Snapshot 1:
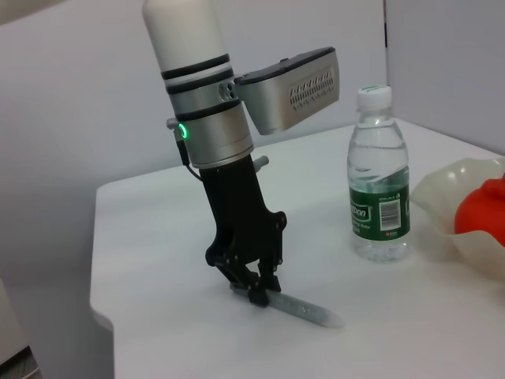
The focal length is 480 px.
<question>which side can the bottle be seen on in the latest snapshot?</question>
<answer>Right</answer>
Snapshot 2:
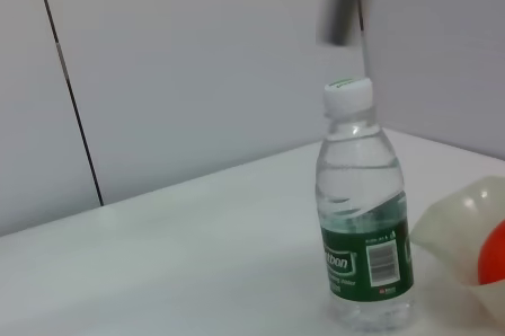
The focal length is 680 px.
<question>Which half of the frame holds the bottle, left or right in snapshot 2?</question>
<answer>Right</answer>
